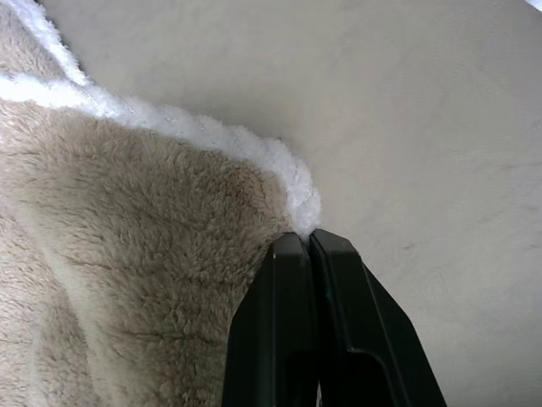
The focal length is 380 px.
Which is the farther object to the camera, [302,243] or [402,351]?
[302,243]

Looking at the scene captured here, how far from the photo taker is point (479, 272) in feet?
0.37

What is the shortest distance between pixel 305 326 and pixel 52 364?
6.5 centimetres

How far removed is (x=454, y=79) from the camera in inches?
4.65

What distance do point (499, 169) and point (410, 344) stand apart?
0.254ft

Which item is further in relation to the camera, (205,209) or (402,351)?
(205,209)

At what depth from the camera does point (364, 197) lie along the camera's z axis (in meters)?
0.11

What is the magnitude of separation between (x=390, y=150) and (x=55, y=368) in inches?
4.22

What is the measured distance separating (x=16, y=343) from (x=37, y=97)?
64 millimetres

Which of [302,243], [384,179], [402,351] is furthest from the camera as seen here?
[384,179]

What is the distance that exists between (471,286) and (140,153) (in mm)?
102

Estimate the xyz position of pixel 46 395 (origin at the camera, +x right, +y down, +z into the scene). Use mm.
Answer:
(-53, 45, 86)

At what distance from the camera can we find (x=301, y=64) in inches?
4.67

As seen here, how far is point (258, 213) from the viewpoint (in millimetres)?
92

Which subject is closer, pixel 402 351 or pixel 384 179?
pixel 402 351

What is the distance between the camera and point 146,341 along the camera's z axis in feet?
0.26

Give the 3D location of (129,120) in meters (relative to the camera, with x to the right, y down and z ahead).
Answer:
(-0.037, -0.022, 0.099)

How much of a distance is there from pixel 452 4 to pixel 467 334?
103mm

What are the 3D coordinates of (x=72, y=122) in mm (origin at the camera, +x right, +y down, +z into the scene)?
(-52, -21, 97)

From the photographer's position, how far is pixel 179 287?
0.09 metres

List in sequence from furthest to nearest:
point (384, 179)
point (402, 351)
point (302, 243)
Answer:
point (384, 179) → point (302, 243) → point (402, 351)

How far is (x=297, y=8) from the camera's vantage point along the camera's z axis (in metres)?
0.12

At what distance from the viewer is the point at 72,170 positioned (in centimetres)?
9.4
